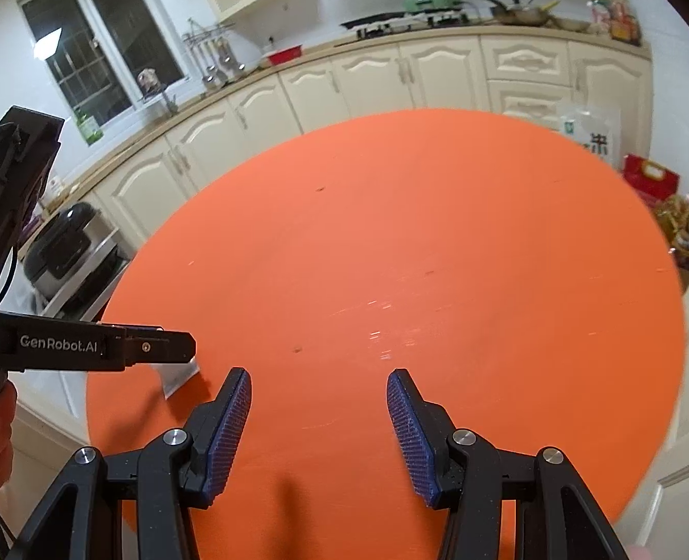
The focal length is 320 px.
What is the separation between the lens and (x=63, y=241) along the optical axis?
533mm

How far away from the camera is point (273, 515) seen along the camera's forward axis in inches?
3.86

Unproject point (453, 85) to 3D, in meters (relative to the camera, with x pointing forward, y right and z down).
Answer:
(1.182, 0.510, -0.878)

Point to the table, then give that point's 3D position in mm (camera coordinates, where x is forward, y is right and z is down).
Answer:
[421, 273], at (170, 42, -4)

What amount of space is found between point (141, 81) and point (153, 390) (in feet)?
6.220

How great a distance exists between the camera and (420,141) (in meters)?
0.303

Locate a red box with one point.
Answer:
[650,178]

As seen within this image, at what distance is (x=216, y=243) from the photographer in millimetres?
267

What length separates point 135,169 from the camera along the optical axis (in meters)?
1.095

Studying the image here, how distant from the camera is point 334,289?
181 millimetres

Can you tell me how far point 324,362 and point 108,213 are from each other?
135.1cm

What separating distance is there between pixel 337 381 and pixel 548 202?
0.181 meters

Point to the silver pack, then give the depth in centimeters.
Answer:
(177,376), 16.4 centimeters

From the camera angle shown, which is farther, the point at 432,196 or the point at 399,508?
the point at 432,196

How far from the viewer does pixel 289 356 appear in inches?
6.11

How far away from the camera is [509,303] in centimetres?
13.9

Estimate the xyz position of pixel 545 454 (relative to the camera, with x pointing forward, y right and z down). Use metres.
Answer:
(0.063, 0.055, 0.045)

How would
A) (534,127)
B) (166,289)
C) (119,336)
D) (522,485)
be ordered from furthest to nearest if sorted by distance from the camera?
(534,127)
(166,289)
(119,336)
(522,485)

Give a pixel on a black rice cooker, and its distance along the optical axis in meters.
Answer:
[67, 253], 0.546 meters

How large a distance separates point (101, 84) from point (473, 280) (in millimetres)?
2227

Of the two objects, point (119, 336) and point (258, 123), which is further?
point (258, 123)
